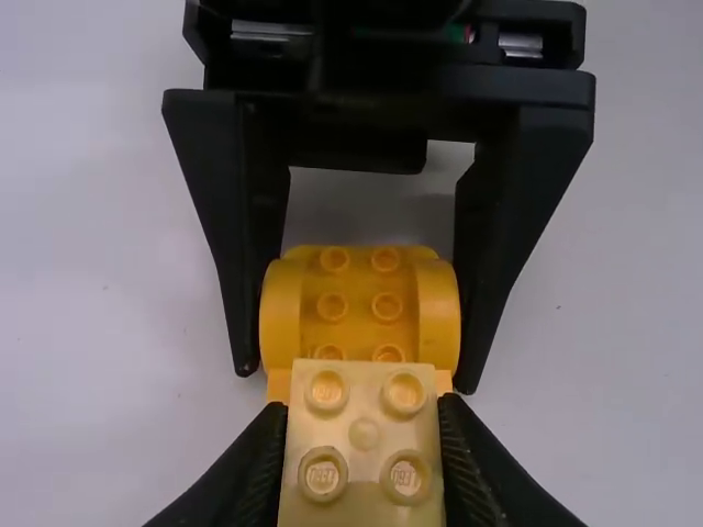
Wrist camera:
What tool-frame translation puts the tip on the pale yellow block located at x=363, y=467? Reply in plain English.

It needs 0.0 centimeters to the left, 0.3 centimeters down and 0.9 centimeters back.

